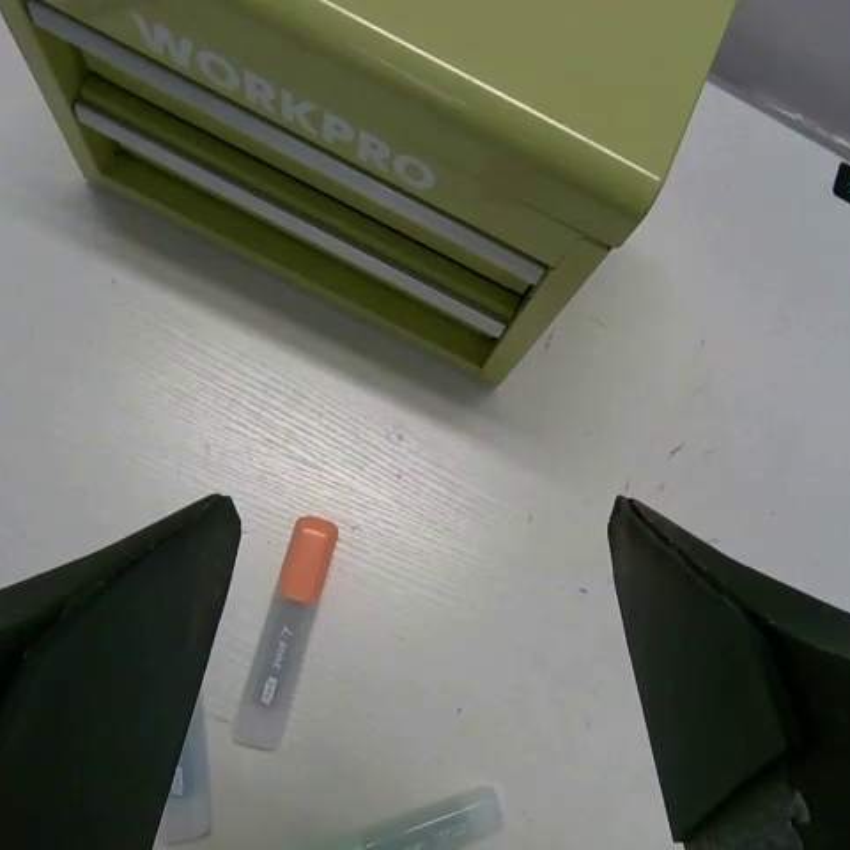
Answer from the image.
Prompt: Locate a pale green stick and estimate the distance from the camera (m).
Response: column 424, row 824, 0.361 m

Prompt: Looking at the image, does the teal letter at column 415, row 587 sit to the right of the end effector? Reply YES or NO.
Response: teal letter not found

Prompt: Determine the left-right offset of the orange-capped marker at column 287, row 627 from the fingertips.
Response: left: 0.083 m

